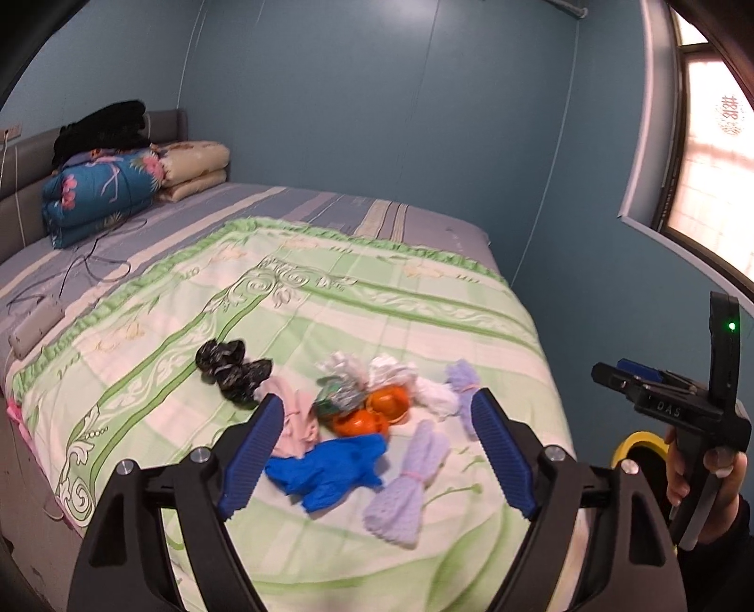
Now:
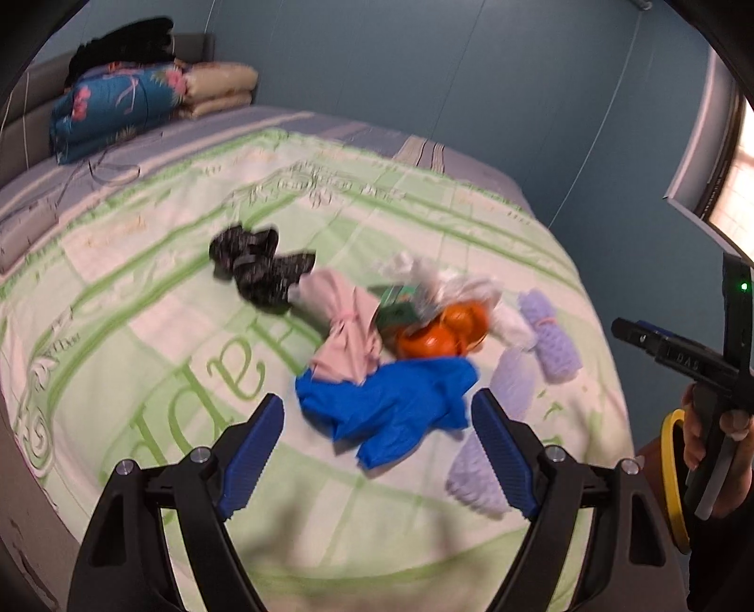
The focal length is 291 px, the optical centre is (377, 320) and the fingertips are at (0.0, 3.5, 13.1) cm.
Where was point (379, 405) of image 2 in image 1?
[312, 472]
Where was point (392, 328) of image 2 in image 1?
[327, 415]
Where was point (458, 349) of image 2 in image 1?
[378, 427]
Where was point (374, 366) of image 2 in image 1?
[311, 445]
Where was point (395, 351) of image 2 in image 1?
[333, 430]
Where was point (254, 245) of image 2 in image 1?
[227, 356]
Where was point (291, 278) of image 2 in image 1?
[257, 381]
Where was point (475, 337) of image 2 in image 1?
[399, 413]
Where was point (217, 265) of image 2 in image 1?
[202, 372]
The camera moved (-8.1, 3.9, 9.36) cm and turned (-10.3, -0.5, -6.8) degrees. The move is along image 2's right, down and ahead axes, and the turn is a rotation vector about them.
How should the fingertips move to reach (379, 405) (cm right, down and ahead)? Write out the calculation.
Match in image 1: (312, 472)
Lens distortion: too large to triangulate
Estimated depth: about 19.2 cm
Right of the camera: about 0.1 cm
Down from the camera: about 5.8 cm
From the fingertips = (right, down, depth) - fingertips = (0.1, 5.8, 19.2) - (0.0, 3.5, 13.1) = (0.1, 2.3, 6.1) cm
If I closed now, would that point be between the fingertips? no
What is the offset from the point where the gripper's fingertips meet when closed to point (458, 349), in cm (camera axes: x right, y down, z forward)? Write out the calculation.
Match in image 1: (378, 427)
Lens distortion: small
Without the rotation = (378, 427) rotated by (10.3, 0.5, 6.8) degrees = (371, 370)
Disparity in x = 371 - 458 = -87 px
Pixels from centre = 371 - 377 = -6 px
Depth = (focal length * move right - pixels from centre * move ahead) / disparity = (291 * (-8.1) - (-6) * 9.36) / (-87) = (-2357.1 - (-56.16)) / (-87) = -2300.94 / (-87) = 26.4 cm
Right of the camera: about 7.6 cm
Down from the camera: about 2.8 cm
From the fingertips = (right, down, depth) - fingertips = (7.6, 2.8, 26.4) - (0.0, 3.5, 13.1) = (7.6, -0.7, 13.3) cm
If I closed now, would that point be between the fingertips? no
